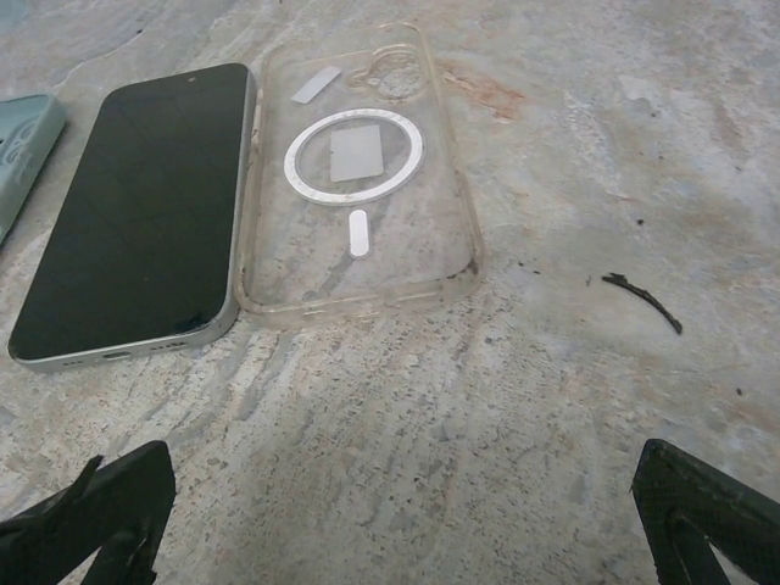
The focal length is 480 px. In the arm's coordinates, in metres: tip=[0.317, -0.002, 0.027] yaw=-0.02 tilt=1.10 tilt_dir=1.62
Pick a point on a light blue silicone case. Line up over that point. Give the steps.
Light blue silicone case: pixel (33, 118)
Spot straight below the gripper: (415, 493)
Error right in the picture ≈ -0.176 m
Error up in the picture ≈ 0.169 m
Picture right, in the arm's axes = (cos(yaw), sin(yaw)) = (cos(-0.02), sin(-0.02)) = (1.000, -0.020)
Picture up, in the arm's axes = (-sin(yaw), cos(yaw)) = (0.020, 1.000)
Move = error right × picture right + error up × picture up = -0.176 × (1.000, -0.020) + 0.169 × (0.020, 1.000) = (-0.173, 0.173) m
Target = tip + move = (0.317, -0.002) + (-0.173, 0.173) = (0.144, 0.171) m
Length of the move = √((-0.173)² + 0.173²) = 0.245 m
Already lined up (within 0.02 m)? 0.245 ≥ 0.02, so no
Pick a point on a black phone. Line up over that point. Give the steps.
Black phone: pixel (134, 279)
Spot straight below the gripper: (415, 493)
Error right in the picture ≈ -0.088 m
Error up in the picture ≈ 0.064 m
Picture right, in the arm's axes = (cos(yaw), sin(yaw)) = (cos(-0.02), sin(-0.02)) = (1.000, -0.020)
Picture up, in the arm's axes = (-sin(yaw), cos(yaw)) = (0.020, 1.000)
Move = error right × picture right + error up × picture up = -0.088 × (1.000, -0.020) + 0.064 × (0.020, 1.000) = (-0.087, 0.066) m
Target = tip + move = (0.317, -0.002) + (-0.087, 0.066) = (0.230, 0.064) m
Length of the move = √((-0.087)² + 0.066²) = 0.109 m
Already lined up (within 0.02 m)? 0.109 ≥ 0.02, so no
